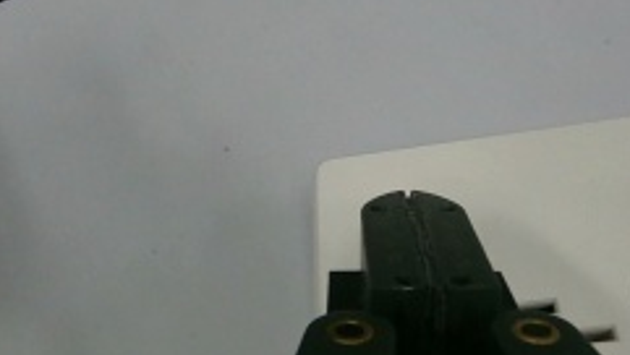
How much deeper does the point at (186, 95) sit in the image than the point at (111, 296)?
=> Taking the point at (111, 296) as the reference, the point at (186, 95) is farther away by 3.7 centimetres.
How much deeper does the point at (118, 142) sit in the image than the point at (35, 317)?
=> Taking the point at (35, 317) as the reference, the point at (118, 142) is farther away by 3.0 centimetres.
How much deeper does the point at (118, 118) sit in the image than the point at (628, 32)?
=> Taking the point at (628, 32) as the reference, the point at (118, 118) is farther away by 2.9 centimetres.
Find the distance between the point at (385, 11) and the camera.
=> The point at (385, 11) sits 19.5 centimetres from the camera.
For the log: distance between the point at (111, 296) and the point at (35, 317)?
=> distance from the point at (111, 296) to the point at (35, 317) is roughly 2.2 centimetres
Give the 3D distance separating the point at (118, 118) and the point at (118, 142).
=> The Euclidean distance from the point at (118, 118) to the point at (118, 142) measures 1.0 centimetres.
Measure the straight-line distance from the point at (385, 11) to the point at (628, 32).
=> Measured point to point, the point at (385, 11) and the point at (628, 32) are 7.7 centimetres apart.
